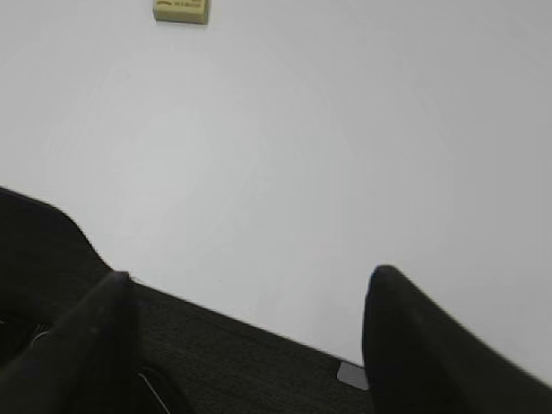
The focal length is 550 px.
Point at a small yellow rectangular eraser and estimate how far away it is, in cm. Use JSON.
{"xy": [181, 2], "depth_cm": 34.1}
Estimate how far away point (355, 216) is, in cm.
31.6
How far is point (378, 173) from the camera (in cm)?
32.3
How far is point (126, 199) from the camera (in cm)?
31.5
